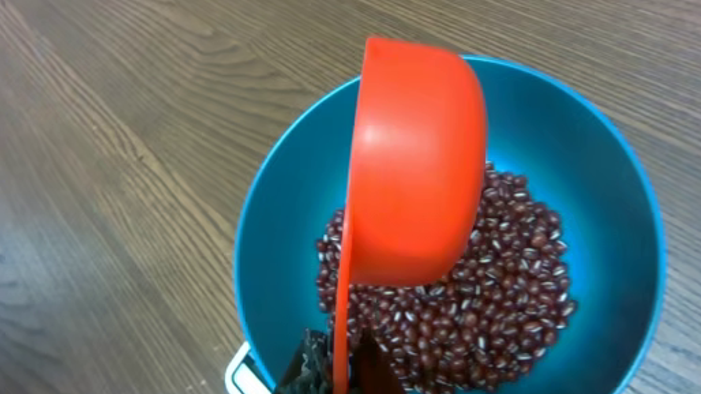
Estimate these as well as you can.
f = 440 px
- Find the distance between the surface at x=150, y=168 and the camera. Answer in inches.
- Approx. 15.0 inches
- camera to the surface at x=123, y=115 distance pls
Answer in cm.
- Approx. 41.8 centimeters
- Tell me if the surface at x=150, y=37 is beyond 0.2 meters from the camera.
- Yes
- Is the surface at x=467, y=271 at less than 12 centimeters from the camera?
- No
